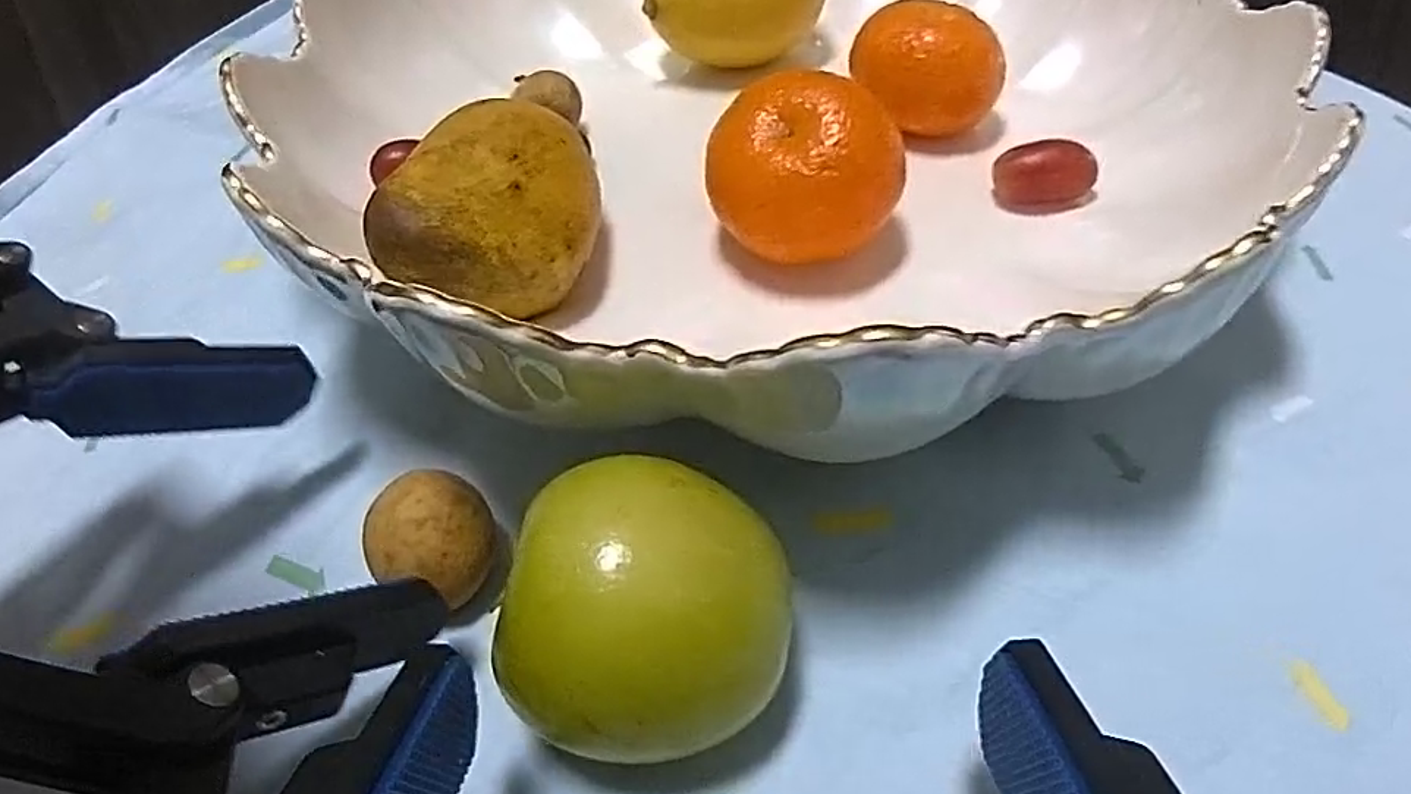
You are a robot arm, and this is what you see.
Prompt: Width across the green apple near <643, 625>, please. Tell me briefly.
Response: The green apple near <643, 625> measures 4 centimetres across.

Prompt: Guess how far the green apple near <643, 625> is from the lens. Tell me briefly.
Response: From the viewpoint of this photo, the green apple near <643, 625> is 12 centimetres away.

